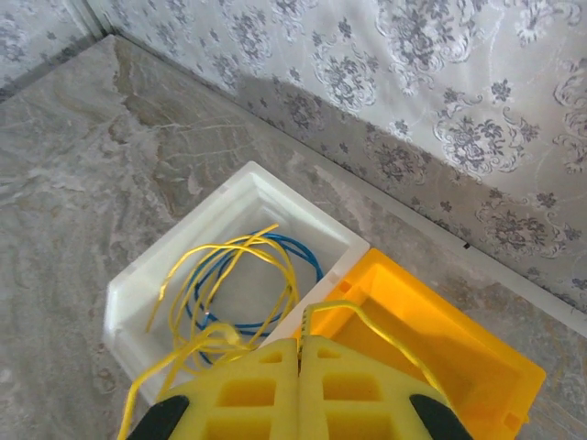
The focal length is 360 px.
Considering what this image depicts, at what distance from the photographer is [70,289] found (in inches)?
13.41

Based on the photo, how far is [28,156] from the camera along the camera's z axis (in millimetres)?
438

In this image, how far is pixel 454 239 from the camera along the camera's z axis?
0.339 m

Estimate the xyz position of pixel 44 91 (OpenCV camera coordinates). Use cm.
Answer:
(-35.3, -18.2, 49.9)

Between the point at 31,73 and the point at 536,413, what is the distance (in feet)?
2.484

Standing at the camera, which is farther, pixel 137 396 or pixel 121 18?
pixel 121 18

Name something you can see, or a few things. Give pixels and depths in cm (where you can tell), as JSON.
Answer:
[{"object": "white bin", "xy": [129, 313], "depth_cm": 27.1}, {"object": "yellow bin", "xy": [477, 352], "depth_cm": 21.7}, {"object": "yellow cable", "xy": [209, 338]}]

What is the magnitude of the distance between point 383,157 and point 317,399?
11.75 inches

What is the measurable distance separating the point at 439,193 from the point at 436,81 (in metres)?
0.111

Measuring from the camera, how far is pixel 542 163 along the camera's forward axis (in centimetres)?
22.7

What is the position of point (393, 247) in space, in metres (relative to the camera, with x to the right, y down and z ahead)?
(0.089, 0.025, 0.324)

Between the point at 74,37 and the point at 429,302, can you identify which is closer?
the point at 429,302

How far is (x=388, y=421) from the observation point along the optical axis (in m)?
0.058

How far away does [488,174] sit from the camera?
26.4cm

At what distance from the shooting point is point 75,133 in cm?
44.8

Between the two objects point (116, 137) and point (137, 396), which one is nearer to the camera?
point (137, 396)

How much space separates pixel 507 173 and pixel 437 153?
0.177 feet

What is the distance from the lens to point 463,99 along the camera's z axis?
23.3cm
